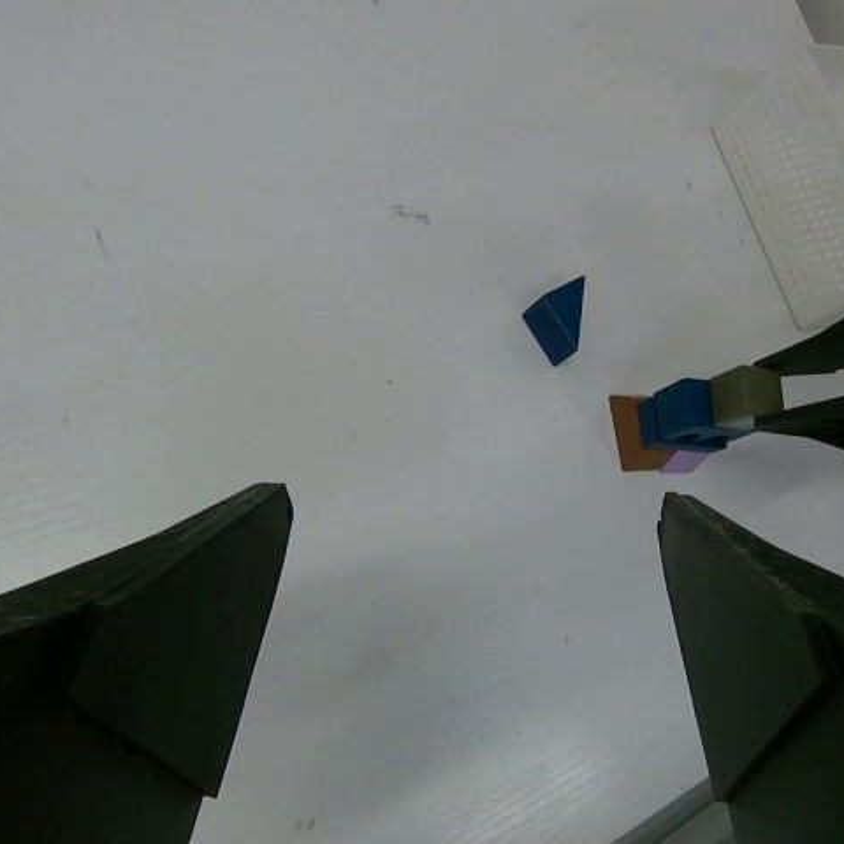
> Would the dark blue block @ <554, 317> have to shift right in the image to move horizontally toward the small grey block @ <749, 391>?
Yes
> Turn this photo 90° to the right: does the small grey block @ <749, 391> end up above or below the dark blue block @ <554, 317>?
Below
